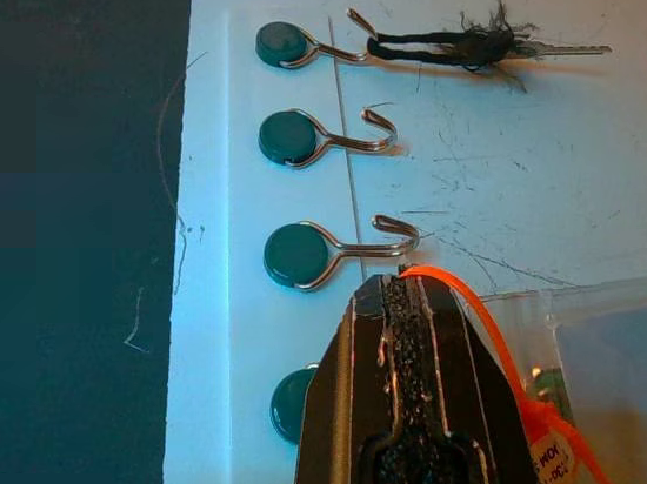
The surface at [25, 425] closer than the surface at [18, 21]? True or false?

True.

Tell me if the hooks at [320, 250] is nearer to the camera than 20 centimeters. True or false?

True.

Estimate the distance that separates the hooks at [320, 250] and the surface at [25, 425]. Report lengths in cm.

Around 8.6 centimeters.

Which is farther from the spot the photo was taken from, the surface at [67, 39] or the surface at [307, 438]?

The surface at [67, 39].

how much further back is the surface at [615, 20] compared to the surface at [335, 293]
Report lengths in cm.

Around 6.0 centimeters.

